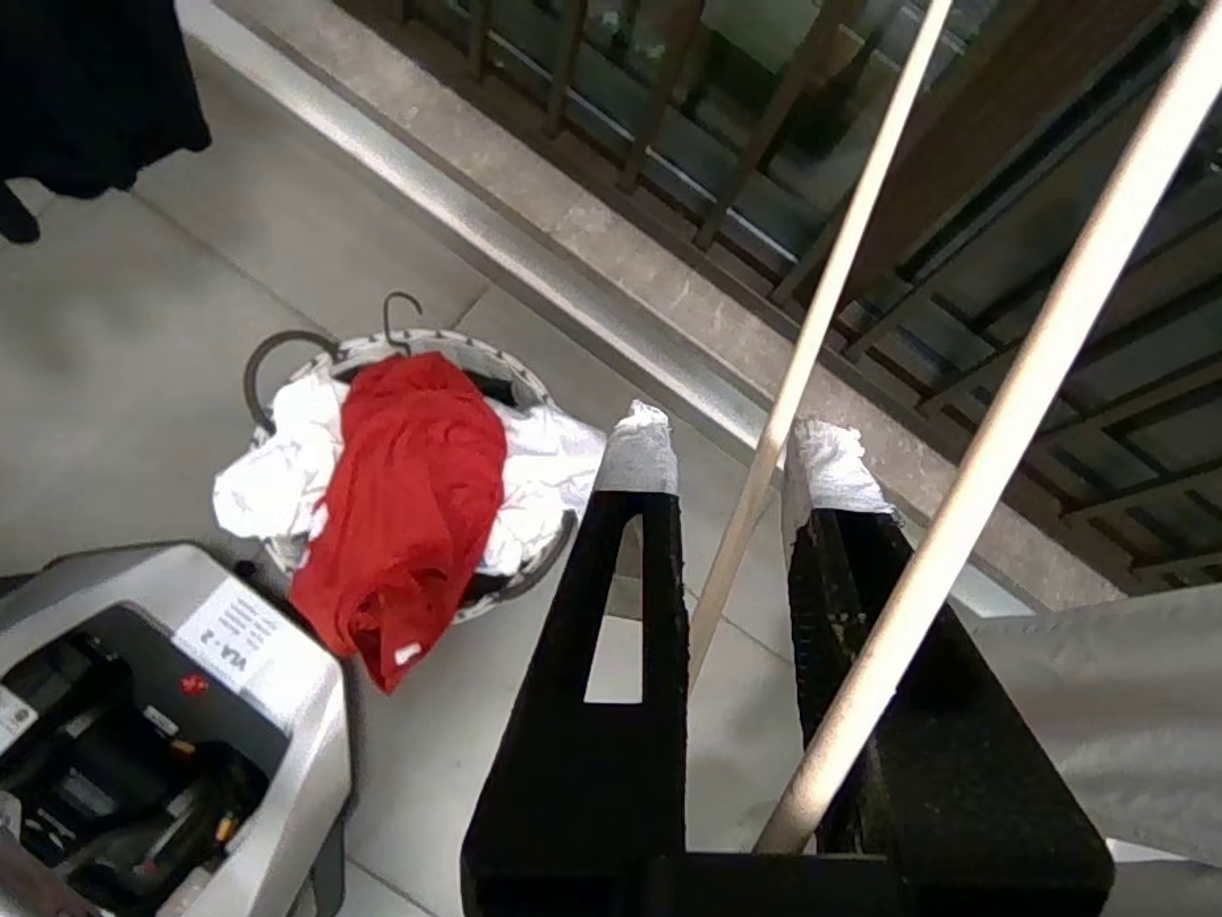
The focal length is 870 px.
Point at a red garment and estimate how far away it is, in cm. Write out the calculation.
Location: (409, 505)
Edges: (364, 658), (448, 362)
Size in pixels = sqrt((448 - 364)^2 + (658 - 362)^2) = 308 px
Physical size ≈ 37.8 cm
Distance = focal length * physical size / size in pixels = 870 * 37.8 / 308 = 106.8 cm
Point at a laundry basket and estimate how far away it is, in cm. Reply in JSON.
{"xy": [503, 378], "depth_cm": 113.5}
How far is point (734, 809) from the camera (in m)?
1.44
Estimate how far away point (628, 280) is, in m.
1.27
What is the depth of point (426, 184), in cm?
140.3
